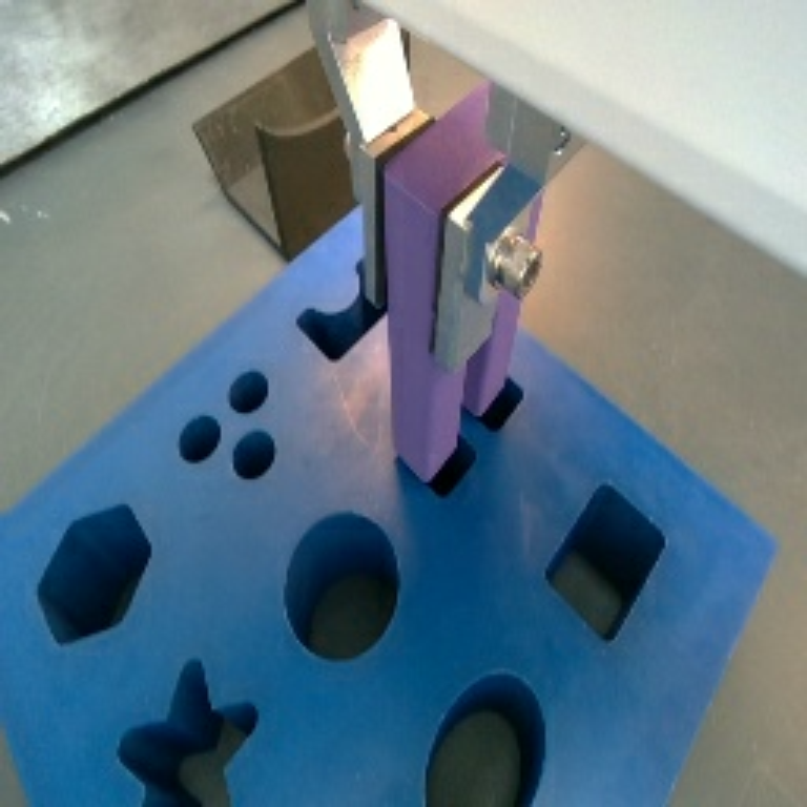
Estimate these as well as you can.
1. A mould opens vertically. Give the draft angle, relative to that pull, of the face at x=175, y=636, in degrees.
89°
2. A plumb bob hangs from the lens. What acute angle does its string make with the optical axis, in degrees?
36°
